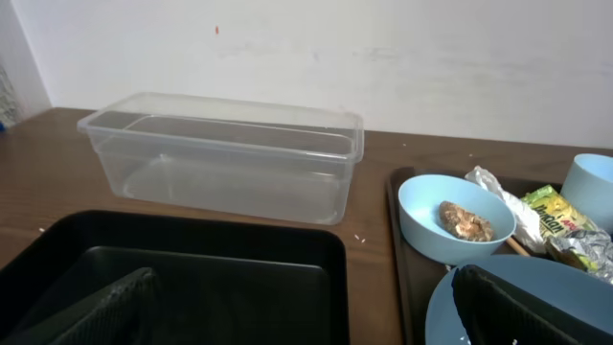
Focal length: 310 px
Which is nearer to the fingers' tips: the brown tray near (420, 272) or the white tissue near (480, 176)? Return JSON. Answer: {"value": "brown tray"}
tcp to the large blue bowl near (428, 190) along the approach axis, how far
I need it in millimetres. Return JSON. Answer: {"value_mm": 270}
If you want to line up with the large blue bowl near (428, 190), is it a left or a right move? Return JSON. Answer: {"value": "right"}
